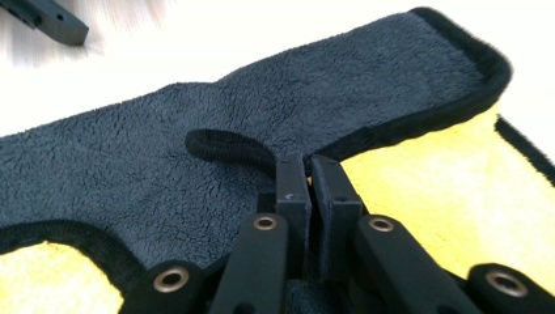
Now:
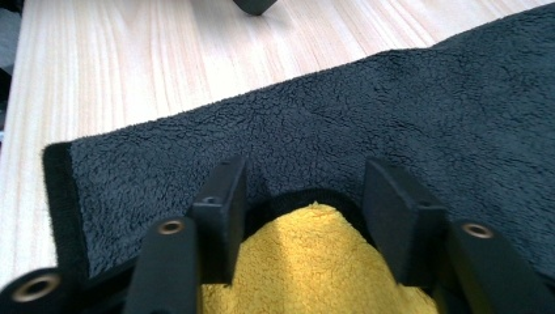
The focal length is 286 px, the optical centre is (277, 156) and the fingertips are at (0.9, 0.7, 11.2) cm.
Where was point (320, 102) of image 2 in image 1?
[97, 137]
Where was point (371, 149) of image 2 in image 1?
[139, 180]
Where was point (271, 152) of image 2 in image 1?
[39, 189]
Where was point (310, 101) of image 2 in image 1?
[87, 136]
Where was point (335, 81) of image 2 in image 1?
[118, 115]
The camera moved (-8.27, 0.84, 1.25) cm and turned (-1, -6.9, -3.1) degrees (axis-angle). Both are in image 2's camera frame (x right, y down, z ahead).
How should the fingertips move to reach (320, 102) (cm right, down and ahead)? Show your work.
Same point in image 1: (97, 137)
Lens distortion: small
With the camera's turn undone = (97, 137) rotated by (1, 6.9, 3.1) degrees = (143, 125)
Disparity in x = 143 - 320 = -177 px
Pixels from centre = 143 - 277 = -134 px
Depth = (focal length · move right - pixels from centre · move ahead) / disparity = (286 · (-8.27) - (-134) · 1.25) / (-177) = (-2365.22 - (-167.5)) / (-177) = -2197.72 / (-177) = 12.4 cm
Right of the camera = (x - centre x) · depth / focal length = (320 - 277) · 12.4 / 286 = 1.9 cm
Down from the camera = (y - centre y) · depth / focal length = (102 - 156) · 12.4 / 286 = -2.3 cm
From the fingertips = (right, down, depth) - fingertips = (1.9, -2.3, 12.4) - (0.9, 0.7, 11.2) = (1.0, -3.0, 1.2) cm
Between the fingers? no
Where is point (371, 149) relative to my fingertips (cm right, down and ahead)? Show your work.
Same point in image 1: (139, 180)
Lens distortion: small
With the camera's turn undone = (139, 180) rotated by (1, 6.9, 3.1) degrees = (179, 168)
Disparity in x = 179 - 371 = -192 px
Pixels from centre = 179 - 277 = -98 px
Depth = (focal length · move right - pixels from centre · move ahead) / disparity = (286 · (-8.27) - (-98) · 1.25) / (-192) = (-2365.22 - (-122.5)) / (-192) = -2242.72 / (-192) = 11.7 cm
Right of the camera = (x - centre x) · depth / focal length = (371 - 277) · 11.7 / 286 = 3.8 cm
Down from the camera = (y - centre y) · depth / focal length = (149 - 156) · 11.7 / 286 = -0.3 cm
From the fingertips = (right, down, depth) - fingertips = (3.8, -0.3, 11.7) - (0.9, 0.7, 11.2) = (2.9, -1.0, 0.5) cm
Between the fingers? maybe
